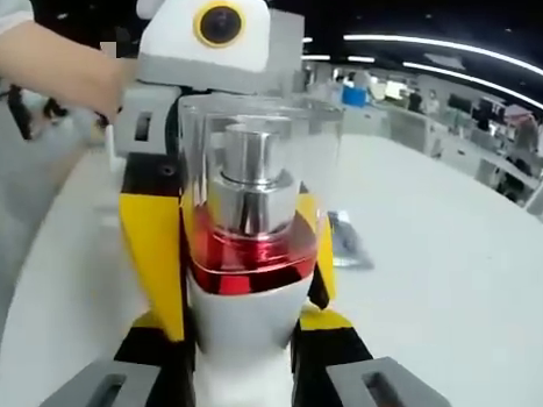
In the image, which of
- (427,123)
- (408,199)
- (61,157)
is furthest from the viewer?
(427,123)

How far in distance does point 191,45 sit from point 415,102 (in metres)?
5.51

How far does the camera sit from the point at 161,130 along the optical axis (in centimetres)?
11.3

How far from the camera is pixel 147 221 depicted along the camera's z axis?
87 millimetres

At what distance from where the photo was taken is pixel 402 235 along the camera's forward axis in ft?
1.07

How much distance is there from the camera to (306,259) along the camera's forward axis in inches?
2.81

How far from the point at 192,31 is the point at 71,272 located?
246 millimetres

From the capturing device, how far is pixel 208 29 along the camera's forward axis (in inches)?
4.04

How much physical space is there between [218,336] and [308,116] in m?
0.07

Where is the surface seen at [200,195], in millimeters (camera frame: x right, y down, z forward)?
(-19, -2, 64)

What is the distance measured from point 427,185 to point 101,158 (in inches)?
32.11

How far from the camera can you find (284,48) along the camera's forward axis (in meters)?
4.00

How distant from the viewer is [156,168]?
10.3cm

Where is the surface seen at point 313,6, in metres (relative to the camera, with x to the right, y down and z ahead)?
(0.913, -3.678, 3.511)

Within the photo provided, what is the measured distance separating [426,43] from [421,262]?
210.79 inches

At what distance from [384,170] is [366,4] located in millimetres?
4324

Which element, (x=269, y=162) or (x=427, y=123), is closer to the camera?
(x=269, y=162)

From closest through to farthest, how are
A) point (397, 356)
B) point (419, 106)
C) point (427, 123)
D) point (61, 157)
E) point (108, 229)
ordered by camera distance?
point (397, 356) < point (108, 229) < point (61, 157) < point (427, 123) < point (419, 106)

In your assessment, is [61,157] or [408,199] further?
[61,157]

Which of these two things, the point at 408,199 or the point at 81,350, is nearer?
the point at 81,350

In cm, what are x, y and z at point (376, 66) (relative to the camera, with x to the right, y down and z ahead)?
(239.7, -296.7, 450.8)

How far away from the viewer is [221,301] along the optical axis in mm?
67

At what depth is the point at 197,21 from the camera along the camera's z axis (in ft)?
0.32
